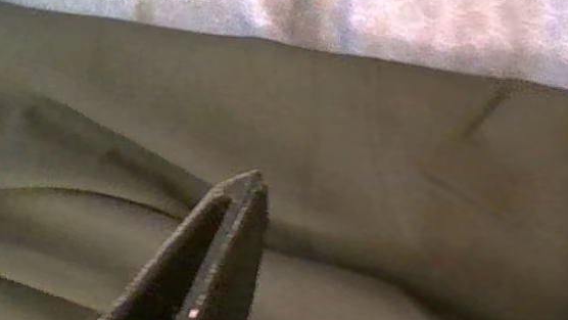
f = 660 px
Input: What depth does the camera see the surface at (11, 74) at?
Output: 25.6cm
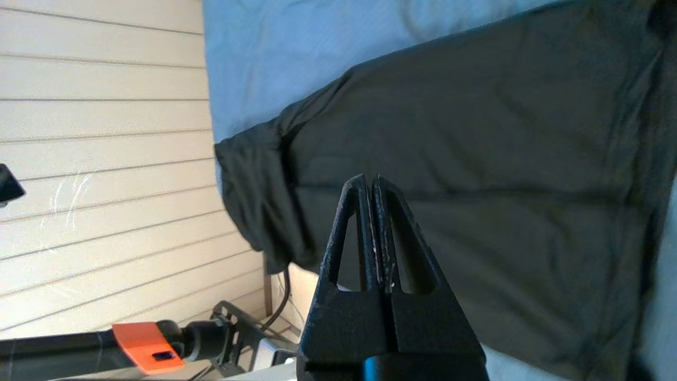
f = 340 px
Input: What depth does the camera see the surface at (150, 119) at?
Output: 124.0cm
